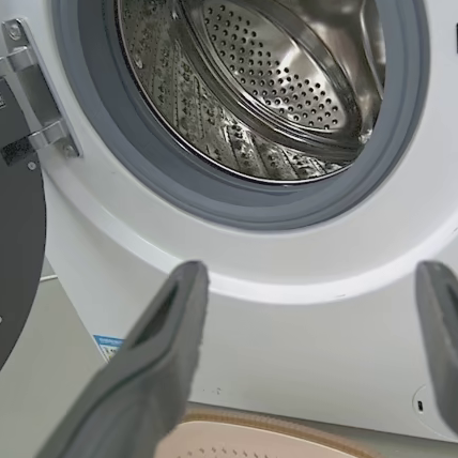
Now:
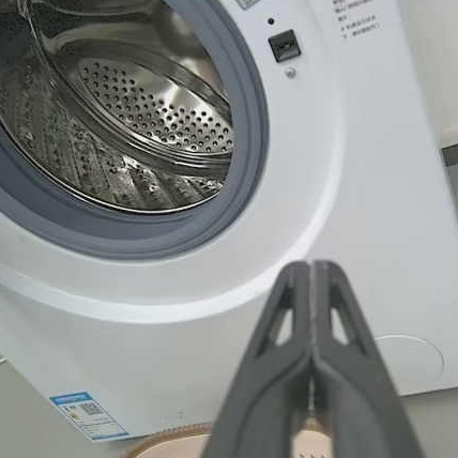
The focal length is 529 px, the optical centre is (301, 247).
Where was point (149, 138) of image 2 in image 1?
[253, 97]
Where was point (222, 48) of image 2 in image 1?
[398, 20]
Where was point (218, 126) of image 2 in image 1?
[328, 102]
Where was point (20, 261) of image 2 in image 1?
[106, 194]
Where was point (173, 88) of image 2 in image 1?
[294, 50]
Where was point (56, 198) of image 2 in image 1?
[158, 138]
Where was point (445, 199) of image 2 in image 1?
out of view
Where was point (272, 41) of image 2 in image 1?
out of view
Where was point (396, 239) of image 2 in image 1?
out of view
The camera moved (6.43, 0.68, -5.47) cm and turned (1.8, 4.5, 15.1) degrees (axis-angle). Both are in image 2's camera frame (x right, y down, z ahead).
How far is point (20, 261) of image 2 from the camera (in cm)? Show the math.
Match in image 1: (106, 194)
Lens distortion: small
With the camera's turn undone = (106, 194) rotated by (-1.8, -4.5, -15.1) degrees = (53, 269)
Disparity in x = 53 - 20 = 33 px
Pixels from centre = 53 - 301 = -248 px
Depth = (focal length * move right - pixels from centre * move ahead) / disparity = (529 * 6.43 - (-248) * (-5.47)) / 33 = (3401.47 - 1356.56) / 33 = 2044.91 / 33 = 62.0 cm
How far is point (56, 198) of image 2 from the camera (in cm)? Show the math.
Match in image 1: (158, 138)
Lens distortion: small
With the camera's turn undone = (158, 138) rotated by (-1.8, -4.5, -15.1) degrees = (92, 200)
Disparity in x = 92 - 56 = 36 px
Pixels from centre = 92 - 301 = -209 px
Depth = (focal length * move right - pixels from centre * move ahead) / disparity = (529 * 6.43 - (-209) * (-5.47)) / 36 = (3401.47 - 1143.23) / 36 = 2258.24 / 36 = 62.7 cm
